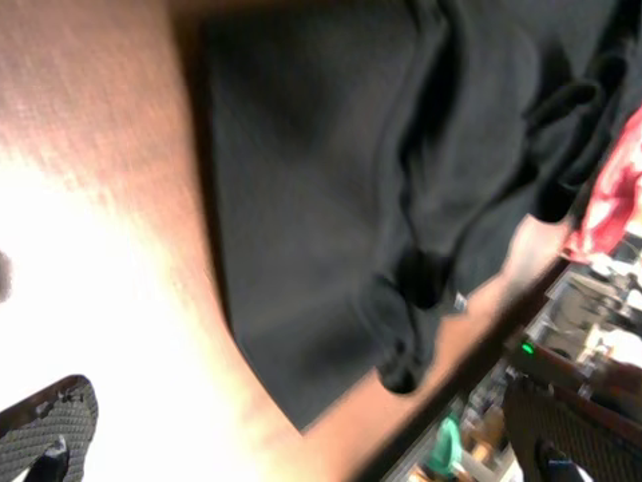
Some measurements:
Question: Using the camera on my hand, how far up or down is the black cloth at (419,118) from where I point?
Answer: 40 millimeters up in the tool frame.

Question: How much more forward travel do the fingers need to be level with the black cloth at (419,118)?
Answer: 104 millimeters forward.

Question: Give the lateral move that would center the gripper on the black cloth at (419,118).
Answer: For the black cloth at (419,118): 47 millimeters to the right.

